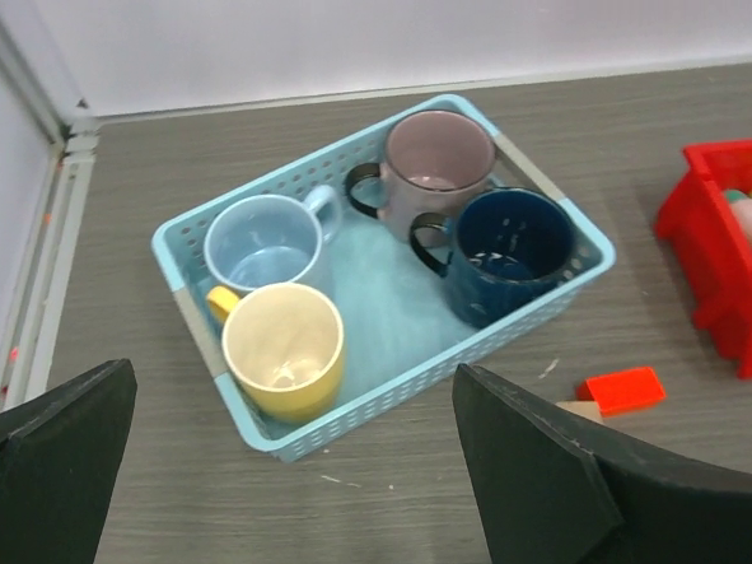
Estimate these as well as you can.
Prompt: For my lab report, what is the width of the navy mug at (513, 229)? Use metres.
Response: 0.101 m.

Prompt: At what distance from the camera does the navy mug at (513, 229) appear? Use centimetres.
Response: 44.3 cm.

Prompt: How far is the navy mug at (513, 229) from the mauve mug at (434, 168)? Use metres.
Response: 0.081 m.

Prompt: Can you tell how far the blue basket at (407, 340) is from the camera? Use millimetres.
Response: 462 mm.

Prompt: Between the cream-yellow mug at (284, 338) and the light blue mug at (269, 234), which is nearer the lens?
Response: The cream-yellow mug.

